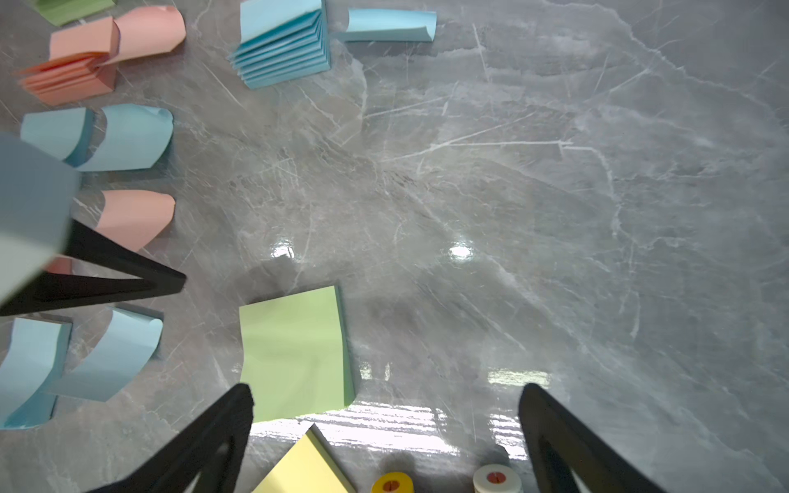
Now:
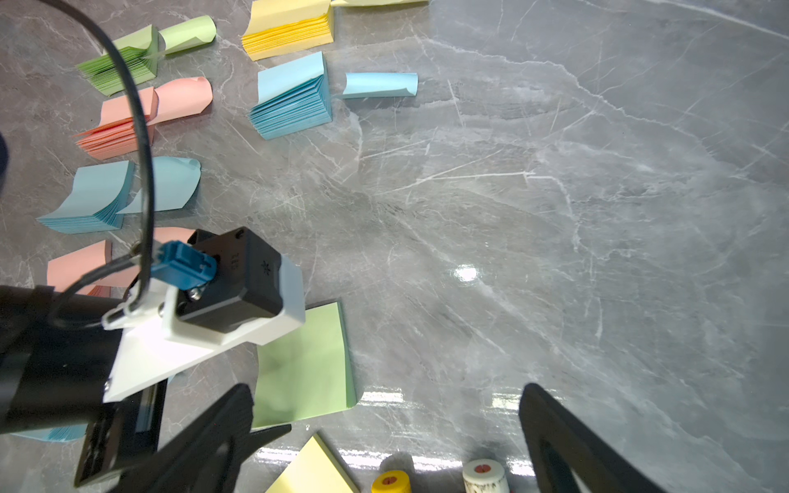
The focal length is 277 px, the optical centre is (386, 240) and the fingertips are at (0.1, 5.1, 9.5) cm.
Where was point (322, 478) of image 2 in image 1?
[315, 477]
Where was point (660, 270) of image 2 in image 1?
[712, 263]
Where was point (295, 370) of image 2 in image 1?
[286, 360]
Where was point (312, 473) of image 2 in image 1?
[304, 472]
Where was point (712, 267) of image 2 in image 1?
[773, 262]
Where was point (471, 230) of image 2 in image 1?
[493, 208]
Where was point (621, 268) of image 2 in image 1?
[665, 260]
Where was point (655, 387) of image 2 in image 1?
[694, 394]
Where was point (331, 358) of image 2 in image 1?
[327, 349]
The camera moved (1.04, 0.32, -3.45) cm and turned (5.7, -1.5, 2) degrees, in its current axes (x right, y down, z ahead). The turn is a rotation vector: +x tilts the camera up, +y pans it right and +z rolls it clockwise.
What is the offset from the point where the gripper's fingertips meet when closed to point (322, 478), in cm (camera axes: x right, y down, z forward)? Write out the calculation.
Same point in image 1: (315, 477)
Lens distortion: small
Without the rotation = (315, 477) rotated by (-5.7, 1.5, -2) degrees = (326, 530)
Shift in y = 530 − 478 = 52 px
Pixels from centre = 530 − 240 = 290 px
Depth = (focal length × move down − pixels from centre × move ahead) ÷ shift = (277 × 0.32 − 290 × (-3.45)) ÷ 52 = (88.64 − (-1000.5)) ÷ 52 = 1089.14 ÷ 52 = 20.9 cm
Right of the camera ≈ -4.8 cm
Down from the camera ≈ 16.7 cm
From the fingertips = (right, down, depth) − fingertips = (-4.8, 16.7, 20.9) − (0.1, 5.1, 9.5) = (-4.9, 11.6, 11.4) cm
If I closed now, would that point be between the fingertips? no
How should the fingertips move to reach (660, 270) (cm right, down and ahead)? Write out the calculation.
Same point in image 1: (712, 263)
Lens distortion: small
Without the rotation = (712, 263) rotated by (-5.7, 1.5, -2) degrees = (735, 280)
Shift in x = 735 − 660 = 75 px
Pixels from centre = 735 − 386 = 349 px
Depth = (focal length × move right − pixels from centre × move ahead) ÷ shift = (277 × 1.04 − 349 × (-3.45)) ÷ 75 = (288.08 − (-1204.05)) ÷ 75 = 1492.13 ÷ 75 = 19.9 cm
Right of the camera ≈ 19.8 cm
Down from the camera ≈ 2.0 cm
From the fingertips = (right, down, depth) − fingertips = (19.8, 2.0, 19.9) − (0.1, 5.1, 9.5) = (19.7, -3.1, 10.4) cm
If I closed now, would that point be between the fingertips? no
